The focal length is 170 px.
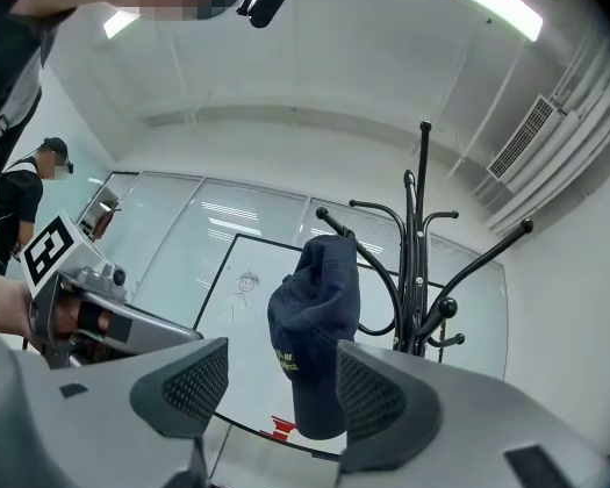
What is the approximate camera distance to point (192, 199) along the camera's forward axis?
1.491m

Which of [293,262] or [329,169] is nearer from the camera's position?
[293,262]

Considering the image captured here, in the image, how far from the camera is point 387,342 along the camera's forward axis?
714 millimetres

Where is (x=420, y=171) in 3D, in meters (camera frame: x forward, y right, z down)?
(0.320, 0.234, -0.149)

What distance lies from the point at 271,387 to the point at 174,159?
8.435ft

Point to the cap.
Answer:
(313, 327)

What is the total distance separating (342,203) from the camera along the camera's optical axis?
1555mm

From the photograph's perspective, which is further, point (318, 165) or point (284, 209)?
point (318, 165)

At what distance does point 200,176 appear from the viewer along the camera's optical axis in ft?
5.410

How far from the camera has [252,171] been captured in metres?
1.709

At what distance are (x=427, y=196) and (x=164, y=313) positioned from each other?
2.630 m

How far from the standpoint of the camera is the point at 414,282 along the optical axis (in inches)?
10.63

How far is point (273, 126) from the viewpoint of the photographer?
2.107m

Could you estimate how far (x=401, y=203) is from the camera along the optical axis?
164.1 cm

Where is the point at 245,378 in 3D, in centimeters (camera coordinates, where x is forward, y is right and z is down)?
(59.3, -24.0, 56.9)

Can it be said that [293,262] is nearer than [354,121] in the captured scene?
Yes

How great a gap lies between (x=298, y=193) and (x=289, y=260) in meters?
0.882

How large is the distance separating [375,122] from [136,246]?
2861 millimetres
